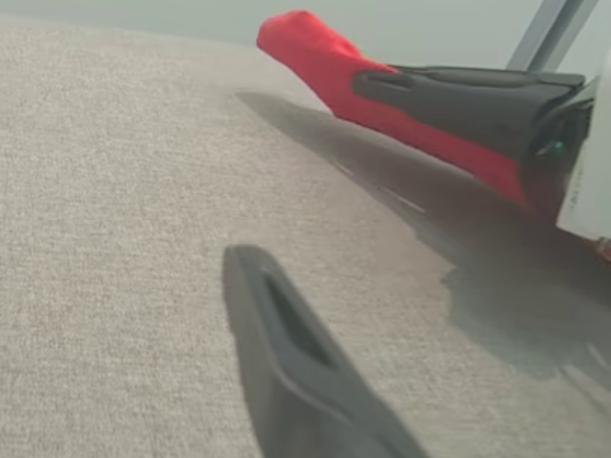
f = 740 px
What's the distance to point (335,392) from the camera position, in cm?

approximately 8 cm

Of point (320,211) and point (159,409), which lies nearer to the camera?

point (159,409)

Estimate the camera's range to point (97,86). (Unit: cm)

approximately 35 cm

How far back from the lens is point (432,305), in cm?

approximately 29 cm

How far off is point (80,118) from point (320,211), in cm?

approximately 11 cm

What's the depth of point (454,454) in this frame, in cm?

approximately 24 cm

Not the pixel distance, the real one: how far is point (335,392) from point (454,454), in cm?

approximately 17 cm

